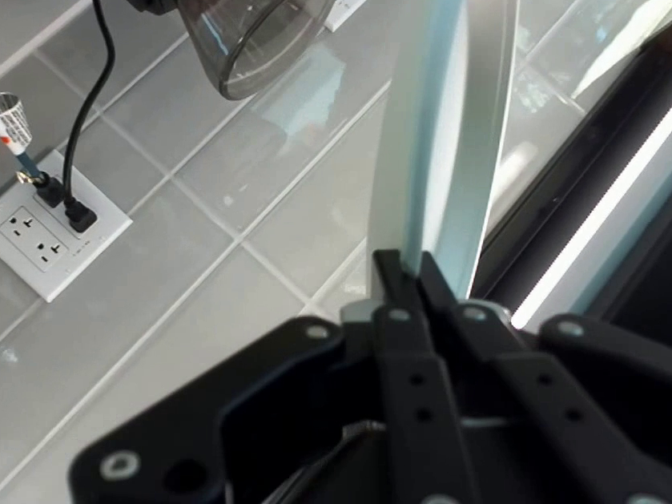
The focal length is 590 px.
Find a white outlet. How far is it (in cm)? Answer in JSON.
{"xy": [48, 252], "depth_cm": 60.1}
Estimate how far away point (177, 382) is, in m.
0.598
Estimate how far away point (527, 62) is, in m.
0.742
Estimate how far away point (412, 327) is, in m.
0.122
